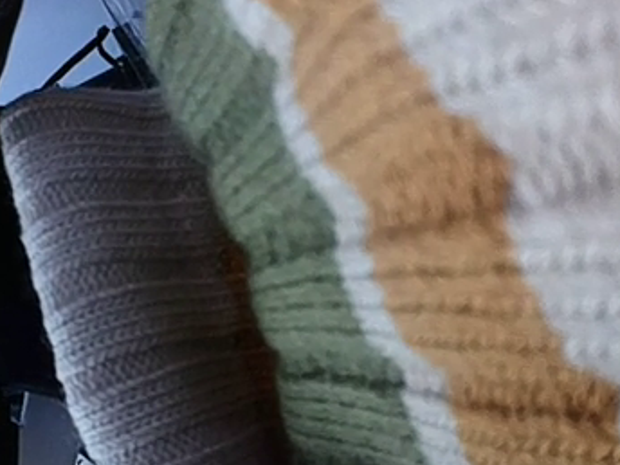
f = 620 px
**From the camera, how far is the spot at x=175, y=343?
(a) 352 mm (b) 82 mm (c) 170 mm (d) 727 mm**
b

**is the spot at x=256, y=420 nearer to camera compared to the spot at x=557, y=229
(a) No (b) Yes**
a

**depth from camera for the spot at x=40, y=0
(a) 156 mm (b) 732 mm (c) 338 mm**
b

**Estimate the camera's range to the spot at x=82, y=321.
(a) 232 mm (b) 133 mm (c) 77 mm**
c

**Estimate the true distance between the spot at x=175, y=343 and the spot at x=40, y=0.
(a) 239 mm (b) 437 mm (c) 801 mm**
c

**Checking: how far is the spot at x=188, y=278 from my camera right now?
(a) 49 mm (b) 88 mm**
b

**What's the depth to the spot at x=404, y=401?
(a) 64 mm (b) 188 mm (c) 110 mm**
a

